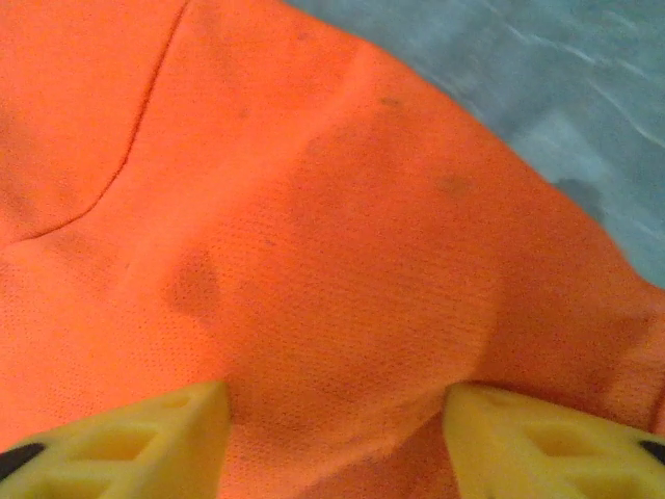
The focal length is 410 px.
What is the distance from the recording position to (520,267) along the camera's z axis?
84 mm

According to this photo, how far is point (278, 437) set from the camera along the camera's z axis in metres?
0.093

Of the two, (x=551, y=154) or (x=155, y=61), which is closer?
(x=551, y=154)

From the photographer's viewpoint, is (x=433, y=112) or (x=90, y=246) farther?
(x=90, y=246)

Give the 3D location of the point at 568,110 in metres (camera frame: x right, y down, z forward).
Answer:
(0.047, -0.028, 0.082)

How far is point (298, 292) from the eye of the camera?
89 mm

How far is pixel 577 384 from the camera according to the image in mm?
83

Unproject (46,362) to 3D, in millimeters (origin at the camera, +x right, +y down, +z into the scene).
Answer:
(-85, 34, 118)

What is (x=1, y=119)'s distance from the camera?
0.133m

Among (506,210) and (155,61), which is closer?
(506,210)

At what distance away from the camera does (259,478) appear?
0.096 m

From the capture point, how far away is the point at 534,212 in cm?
8.4

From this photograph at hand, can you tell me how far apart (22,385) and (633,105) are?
17.2 centimetres

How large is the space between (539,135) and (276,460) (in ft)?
0.304

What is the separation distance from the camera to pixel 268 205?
3.56 inches

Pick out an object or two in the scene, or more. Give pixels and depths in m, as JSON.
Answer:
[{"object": "bright orange t-shirt", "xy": [312, 260], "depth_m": 0.089}]

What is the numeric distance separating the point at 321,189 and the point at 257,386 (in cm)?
4.7
